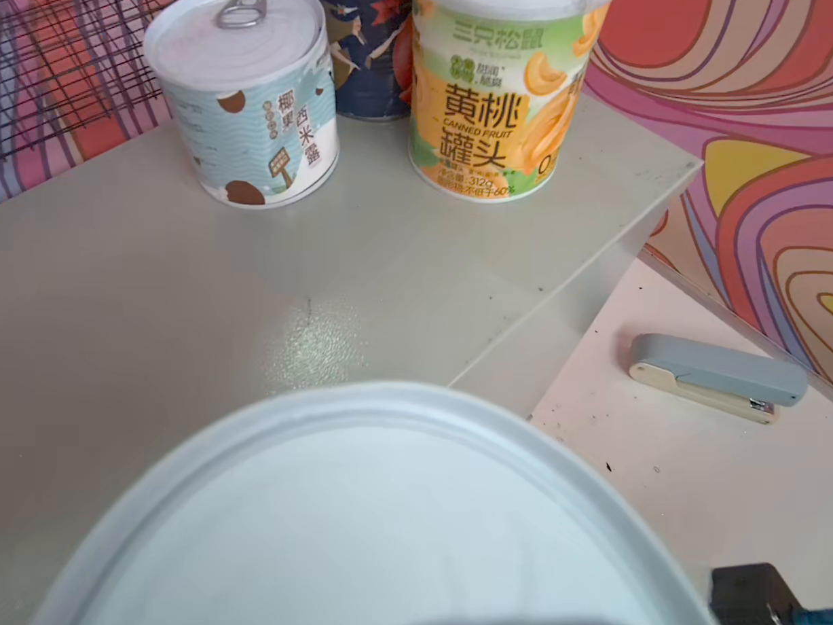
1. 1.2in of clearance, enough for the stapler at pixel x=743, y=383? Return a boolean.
false
